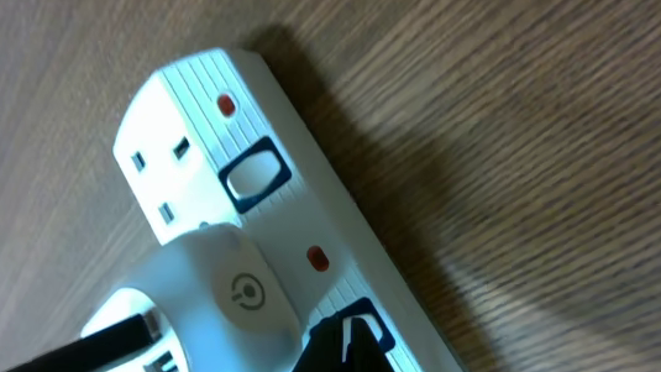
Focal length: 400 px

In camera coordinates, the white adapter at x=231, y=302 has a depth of 9.1 cm.
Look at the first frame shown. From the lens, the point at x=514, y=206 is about 10.2 cm away.
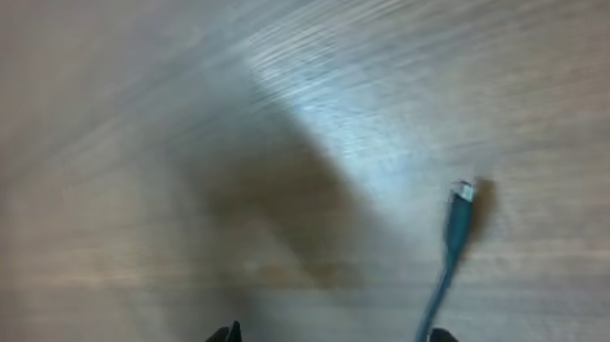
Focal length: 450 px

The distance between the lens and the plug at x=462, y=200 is 19.8 cm.
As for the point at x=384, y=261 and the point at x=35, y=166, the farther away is the point at x=35, y=166.
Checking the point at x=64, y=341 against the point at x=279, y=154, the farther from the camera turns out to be the point at x=64, y=341.
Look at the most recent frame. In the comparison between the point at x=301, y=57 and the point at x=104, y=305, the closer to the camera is the point at x=301, y=57.
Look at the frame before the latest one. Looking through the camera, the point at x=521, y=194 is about 10.0 cm away.
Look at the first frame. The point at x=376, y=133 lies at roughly 12.1 cm from the camera.
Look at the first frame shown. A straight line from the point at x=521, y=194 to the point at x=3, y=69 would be 30.5 cm long.
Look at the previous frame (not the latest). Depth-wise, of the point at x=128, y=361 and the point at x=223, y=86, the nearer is the point at x=128, y=361.
